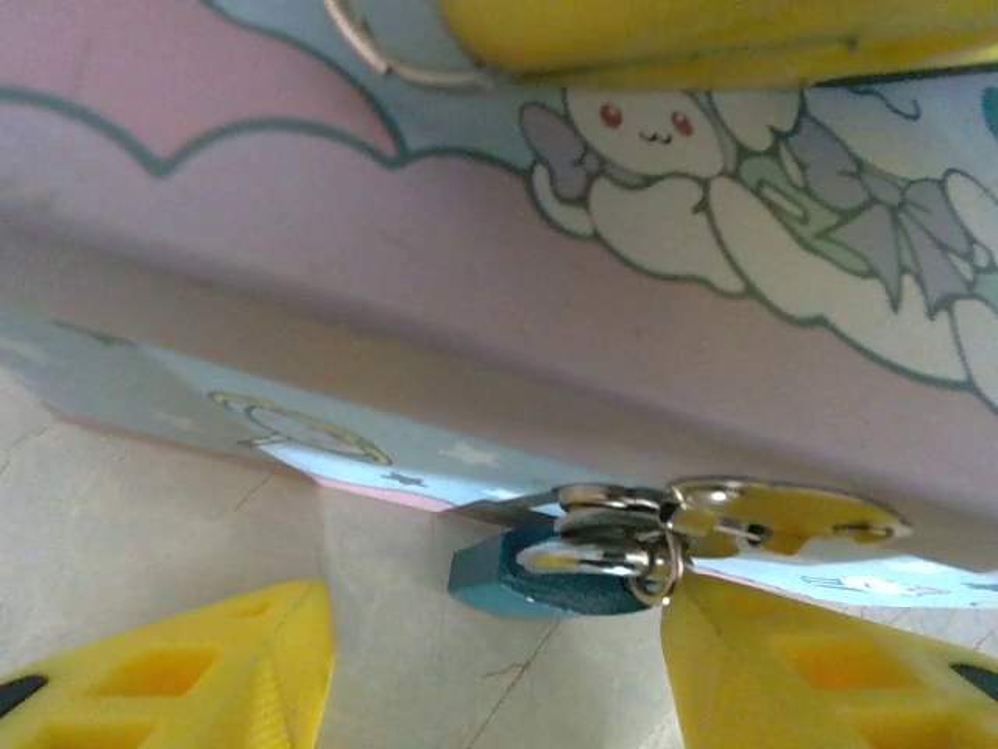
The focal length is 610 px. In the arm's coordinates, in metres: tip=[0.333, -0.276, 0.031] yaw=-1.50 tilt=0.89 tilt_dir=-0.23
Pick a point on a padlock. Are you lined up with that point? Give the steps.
Padlock: at (538, 581)
Going straight down, the gripper lands at: (495, 608)
Gap right in the image ≈ 0.001 m
Gap up in the image ≈ 0.003 m
Image right, in the arm's axes = (cos(yaw), sin(yaw)) = (cos(-1.50), sin(-1.50)) = (0.071, -0.997)
Image up, in the arm's axes = (-sin(yaw), cos(yaw)) = (0.997, 0.071)
Move = gap right · image right + gap up · image up = 0.001 · (0.071, -0.997) + 0.003 · (0.997, 0.071) = (0.003, -0.001) m
New position = tip + move = (0.333, -0.276) + (0.003, -0.001) = (0.336, -0.277) m
Length of the move = √(0.003² + (-0.001)²) = 0.003 m
Lined up (within 0.02 m)? 0.003 < 0.02, so yes
